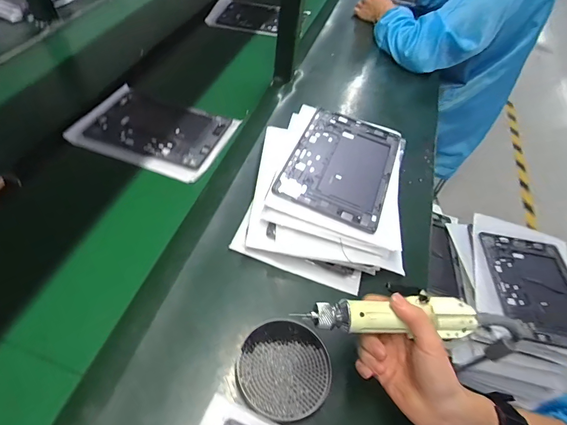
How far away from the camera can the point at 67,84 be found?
3.201 ft

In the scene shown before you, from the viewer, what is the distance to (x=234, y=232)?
1.770ft

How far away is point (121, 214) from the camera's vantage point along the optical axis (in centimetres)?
56.1

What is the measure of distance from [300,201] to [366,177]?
0.424ft

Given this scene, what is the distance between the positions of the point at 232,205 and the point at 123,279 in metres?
0.202

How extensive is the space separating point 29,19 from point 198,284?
0.952 metres

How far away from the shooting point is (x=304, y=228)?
0.522 metres

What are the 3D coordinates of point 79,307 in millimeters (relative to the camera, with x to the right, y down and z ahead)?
(-283, 132, 464)

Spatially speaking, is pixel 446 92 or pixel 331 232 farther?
pixel 446 92

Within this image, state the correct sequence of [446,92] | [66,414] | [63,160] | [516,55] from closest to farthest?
1. [66,414]
2. [63,160]
3. [516,55]
4. [446,92]

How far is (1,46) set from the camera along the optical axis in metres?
0.894

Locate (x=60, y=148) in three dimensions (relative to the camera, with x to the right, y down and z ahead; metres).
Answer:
(-0.421, -0.120, 0.628)

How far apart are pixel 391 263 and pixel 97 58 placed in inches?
41.53

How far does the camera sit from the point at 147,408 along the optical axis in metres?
0.383

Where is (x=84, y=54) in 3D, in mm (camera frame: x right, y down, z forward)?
(-594, -470, 995)

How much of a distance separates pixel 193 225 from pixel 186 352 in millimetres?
191

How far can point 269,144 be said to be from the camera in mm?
648

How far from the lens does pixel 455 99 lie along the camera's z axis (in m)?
1.066

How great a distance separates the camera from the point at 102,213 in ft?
1.813

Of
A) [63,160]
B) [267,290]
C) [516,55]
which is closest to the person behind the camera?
[267,290]

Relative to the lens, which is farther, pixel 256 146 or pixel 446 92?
pixel 446 92

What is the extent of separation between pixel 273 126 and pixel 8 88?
0.719 m

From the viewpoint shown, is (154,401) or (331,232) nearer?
(154,401)
